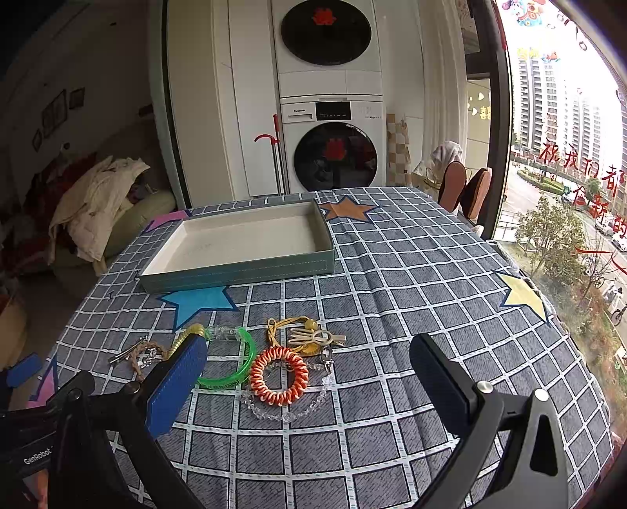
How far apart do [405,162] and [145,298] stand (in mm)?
1547

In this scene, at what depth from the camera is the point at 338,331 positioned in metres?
0.244

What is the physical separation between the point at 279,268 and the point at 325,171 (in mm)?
1201

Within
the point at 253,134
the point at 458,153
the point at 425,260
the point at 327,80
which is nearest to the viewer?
the point at 425,260

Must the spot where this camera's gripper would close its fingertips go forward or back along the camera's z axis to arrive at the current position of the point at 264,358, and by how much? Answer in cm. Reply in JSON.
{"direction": "forward", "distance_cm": 7.6}

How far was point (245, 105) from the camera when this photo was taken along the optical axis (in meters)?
1.157

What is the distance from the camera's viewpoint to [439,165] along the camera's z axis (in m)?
0.930

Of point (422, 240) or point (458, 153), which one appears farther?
point (458, 153)

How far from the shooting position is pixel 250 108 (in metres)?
1.168

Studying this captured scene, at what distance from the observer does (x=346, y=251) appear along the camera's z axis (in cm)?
36.9

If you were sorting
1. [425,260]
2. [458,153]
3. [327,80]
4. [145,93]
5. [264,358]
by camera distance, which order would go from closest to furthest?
1. [264,358]
2. [425,260]
3. [458,153]
4. [327,80]
5. [145,93]

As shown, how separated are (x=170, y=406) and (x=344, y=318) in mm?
211

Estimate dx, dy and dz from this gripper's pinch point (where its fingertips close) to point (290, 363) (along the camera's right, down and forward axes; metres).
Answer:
(-0.016, 0.051, 0.078)

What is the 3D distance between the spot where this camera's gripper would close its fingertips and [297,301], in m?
0.160

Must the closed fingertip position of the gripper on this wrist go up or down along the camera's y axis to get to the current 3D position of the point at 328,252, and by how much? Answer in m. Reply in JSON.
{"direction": "up", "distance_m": 0.055}

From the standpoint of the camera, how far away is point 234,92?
3.603 ft

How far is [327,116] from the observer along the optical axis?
116.9 cm

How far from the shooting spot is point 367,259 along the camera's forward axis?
13.45 inches

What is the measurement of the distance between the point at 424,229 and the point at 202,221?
1.486ft

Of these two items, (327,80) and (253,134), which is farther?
(253,134)

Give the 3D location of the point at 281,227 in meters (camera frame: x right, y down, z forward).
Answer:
(-0.048, -0.076, 0.456)

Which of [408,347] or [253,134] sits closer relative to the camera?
[408,347]

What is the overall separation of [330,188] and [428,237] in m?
1.118

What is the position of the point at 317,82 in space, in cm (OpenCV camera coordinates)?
(6.0, -103.0, 105.3)

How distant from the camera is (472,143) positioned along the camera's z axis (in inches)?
43.54

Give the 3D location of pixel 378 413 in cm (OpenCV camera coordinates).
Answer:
(5.9, 11.9, 16.5)

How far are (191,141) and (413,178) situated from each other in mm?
1129
